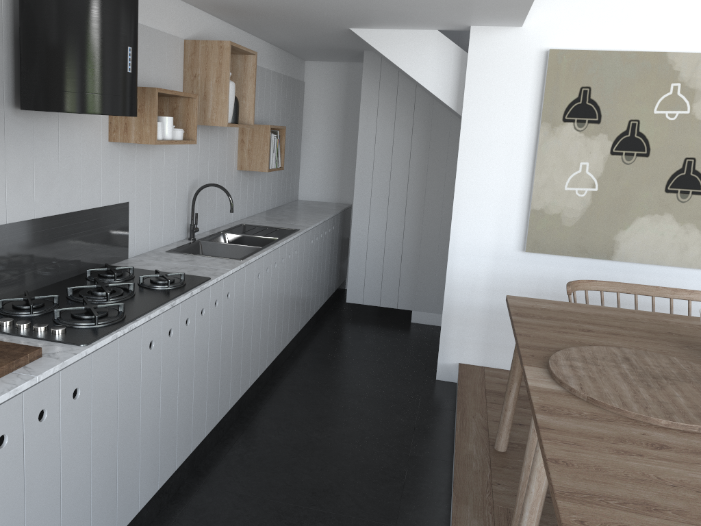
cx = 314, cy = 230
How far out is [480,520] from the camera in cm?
236

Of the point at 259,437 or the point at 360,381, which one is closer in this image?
the point at 259,437

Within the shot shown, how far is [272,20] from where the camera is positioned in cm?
394

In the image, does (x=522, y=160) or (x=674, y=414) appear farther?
(x=522, y=160)

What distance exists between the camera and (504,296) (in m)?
3.89

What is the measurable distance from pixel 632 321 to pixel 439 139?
2.74m

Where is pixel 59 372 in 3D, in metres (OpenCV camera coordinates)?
(-0.74, 0.41, 1.76)

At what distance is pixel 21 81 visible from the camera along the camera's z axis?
2.17 metres

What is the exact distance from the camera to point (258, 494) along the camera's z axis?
2682 mm

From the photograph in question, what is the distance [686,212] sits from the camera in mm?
3509

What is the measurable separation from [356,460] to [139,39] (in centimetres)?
237

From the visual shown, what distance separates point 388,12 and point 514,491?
8.36ft

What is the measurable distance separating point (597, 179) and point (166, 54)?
2606mm

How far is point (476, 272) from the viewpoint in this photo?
12.8 ft

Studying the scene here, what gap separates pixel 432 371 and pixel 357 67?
124 inches

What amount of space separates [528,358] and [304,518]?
47.1 inches

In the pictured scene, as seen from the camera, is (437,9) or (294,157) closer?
(437,9)

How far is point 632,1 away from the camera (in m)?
3.48

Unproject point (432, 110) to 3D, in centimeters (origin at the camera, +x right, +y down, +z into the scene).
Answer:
(96, -99, 500)

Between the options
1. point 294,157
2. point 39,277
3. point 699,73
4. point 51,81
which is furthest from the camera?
point 294,157

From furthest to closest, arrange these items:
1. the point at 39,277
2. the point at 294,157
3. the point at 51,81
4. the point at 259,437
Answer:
the point at 294,157, the point at 259,437, the point at 39,277, the point at 51,81

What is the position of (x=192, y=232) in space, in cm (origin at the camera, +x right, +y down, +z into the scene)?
(-76, 1, 374)

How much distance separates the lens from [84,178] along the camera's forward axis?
8.93ft
